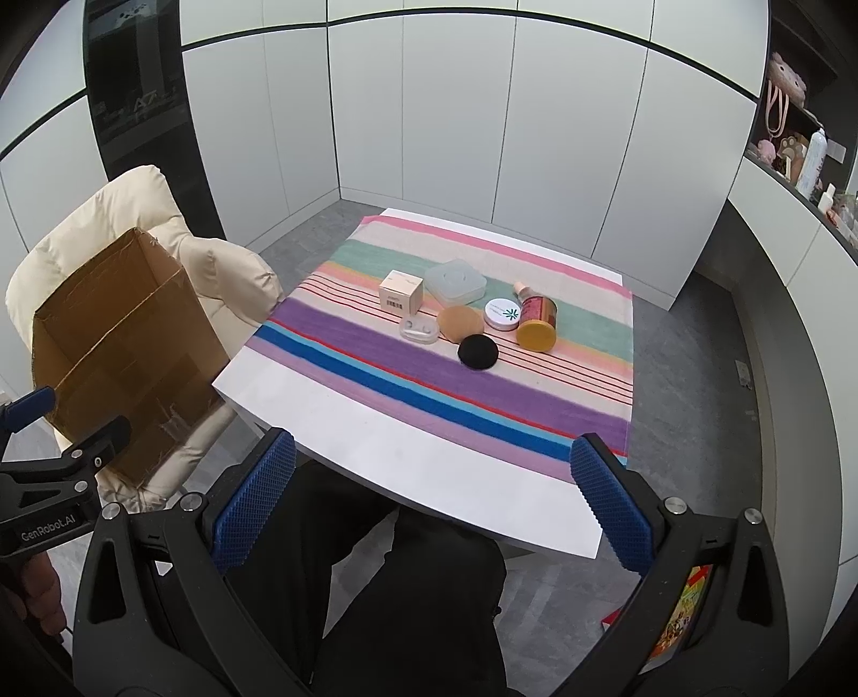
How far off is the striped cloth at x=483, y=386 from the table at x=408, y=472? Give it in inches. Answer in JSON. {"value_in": 5.8}
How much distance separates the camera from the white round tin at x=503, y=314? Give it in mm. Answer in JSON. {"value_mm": 485}
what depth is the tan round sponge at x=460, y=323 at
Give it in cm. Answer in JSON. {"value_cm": 47.1}
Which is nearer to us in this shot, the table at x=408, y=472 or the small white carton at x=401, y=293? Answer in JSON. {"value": "table"}
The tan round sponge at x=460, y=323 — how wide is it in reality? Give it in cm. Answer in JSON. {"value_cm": 6.7}
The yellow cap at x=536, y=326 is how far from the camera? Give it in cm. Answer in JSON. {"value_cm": 42.6}
